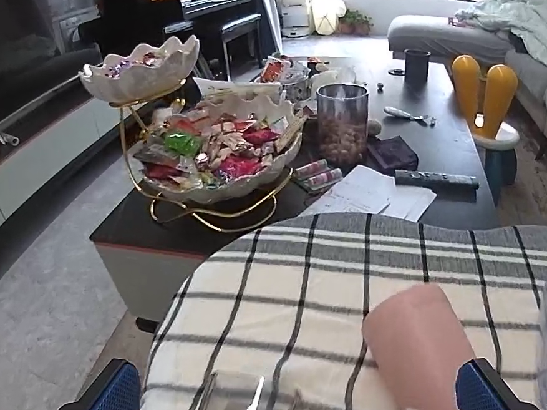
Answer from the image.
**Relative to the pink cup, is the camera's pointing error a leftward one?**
Yes.

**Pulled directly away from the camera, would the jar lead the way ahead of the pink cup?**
Yes.

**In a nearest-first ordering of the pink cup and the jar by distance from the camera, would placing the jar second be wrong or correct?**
Correct.

